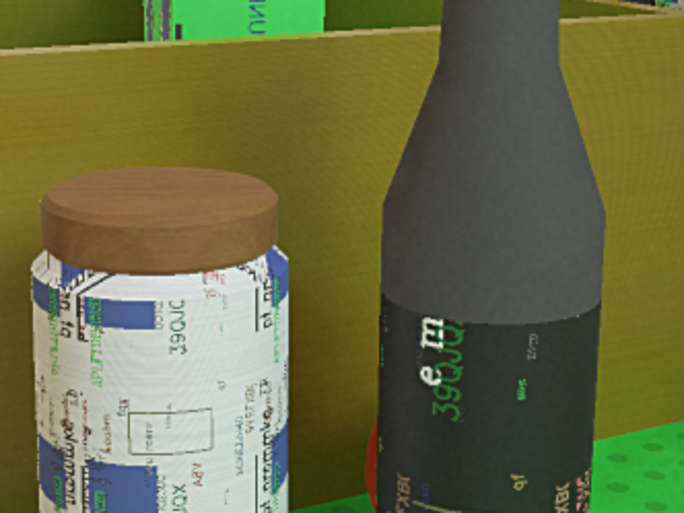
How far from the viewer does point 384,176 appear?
1.686 ft

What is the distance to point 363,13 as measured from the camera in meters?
0.785

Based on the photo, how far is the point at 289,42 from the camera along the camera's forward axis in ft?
1.583

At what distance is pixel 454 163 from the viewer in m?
0.370

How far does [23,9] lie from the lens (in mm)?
829
